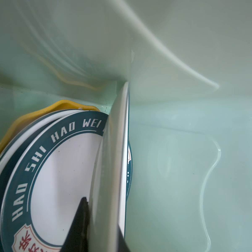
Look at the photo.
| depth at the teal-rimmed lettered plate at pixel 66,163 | 5.4 inches. |
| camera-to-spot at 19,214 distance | 3.9 inches. |
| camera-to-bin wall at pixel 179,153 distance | 8.5 inches. |
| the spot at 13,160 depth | 3.4 inches. |
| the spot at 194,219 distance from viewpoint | 8.1 inches. |
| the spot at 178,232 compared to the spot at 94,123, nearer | The spot at 94,123. |
